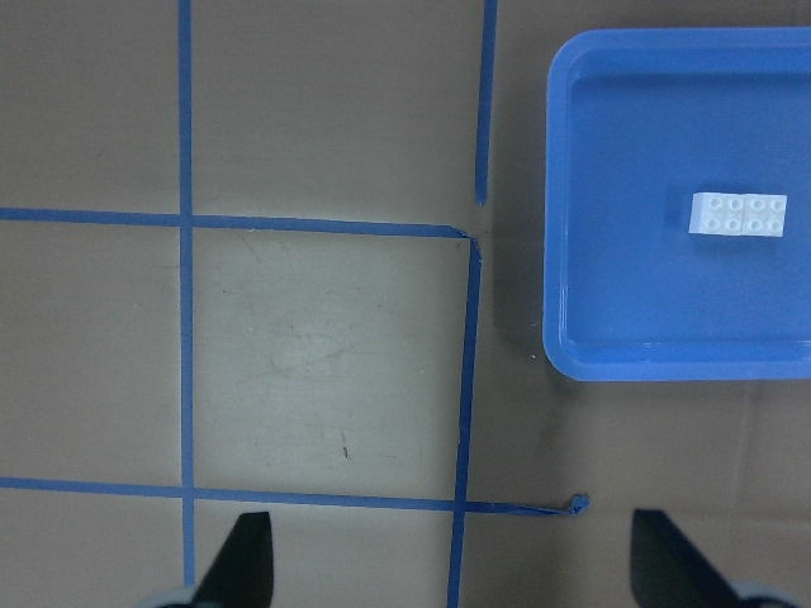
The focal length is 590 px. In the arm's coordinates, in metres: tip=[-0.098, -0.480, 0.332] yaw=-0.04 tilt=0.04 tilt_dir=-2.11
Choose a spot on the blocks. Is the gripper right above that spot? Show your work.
Blocks: pixel (738, 215)
Going straight down, the gripper lands at: (431, 318)
Error right in the picture: about 0.237 m
Error up in the picture: about 0.084 m
Picture right, in the arm's axes = (cos(yaw), sin(yaw)) = (cos(-0.04), sin(-0.04)) = (0.999, -0.040)
Picture up, in the arm's axes = (-sin(yaw), cos(yaw)) = (0.040, 0.999)
Move = error right * picture right + error up * picture up = 0.237 * (0.999, -0.040) + 0.084 * (0.040, 0.999) = (0.240, 0.074) m
Goal = tip + move = (-0.098, -0.480) + (0.240, 0.074) = (0.142, -0.406) m
Length of the move = sqrt(0.240^2 + 0.074^2) = 0.251 m
Lined up (within 0.02 m)? 0.251 >= 0.02, so no
